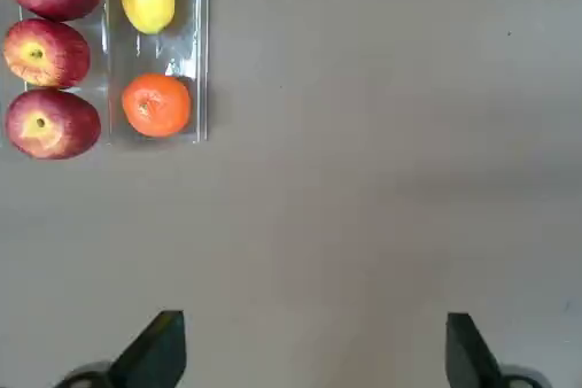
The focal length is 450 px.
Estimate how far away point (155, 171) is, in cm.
59.2
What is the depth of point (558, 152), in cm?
58.6
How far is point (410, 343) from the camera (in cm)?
64.5
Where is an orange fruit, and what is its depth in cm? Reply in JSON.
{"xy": [157, 105], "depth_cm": 49.8}
